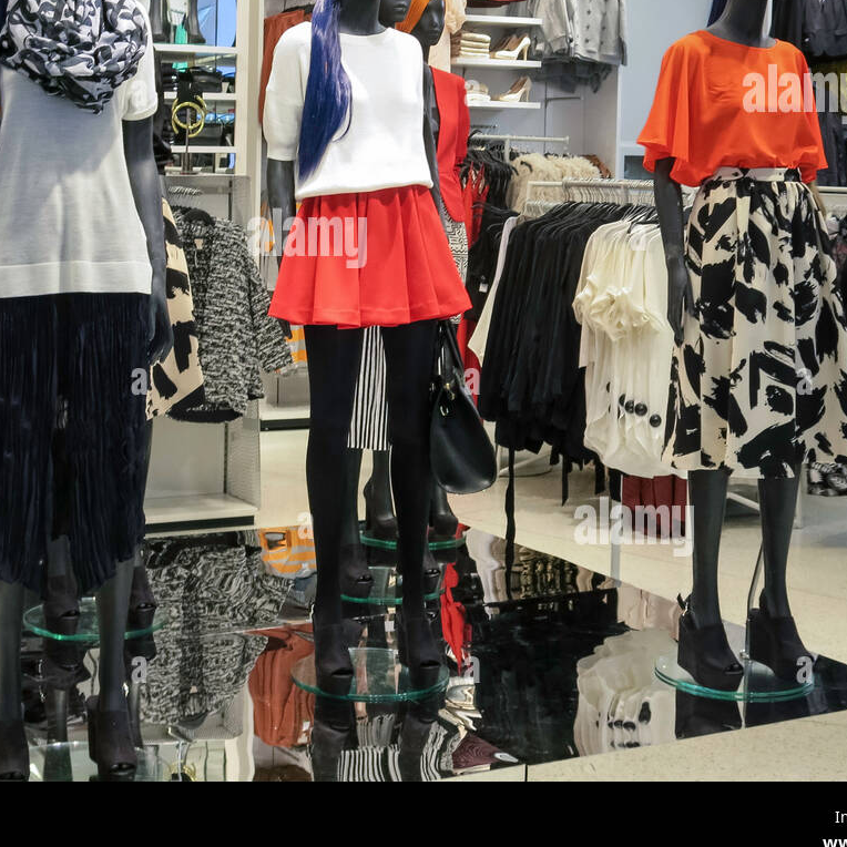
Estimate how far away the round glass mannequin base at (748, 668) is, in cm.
315.6
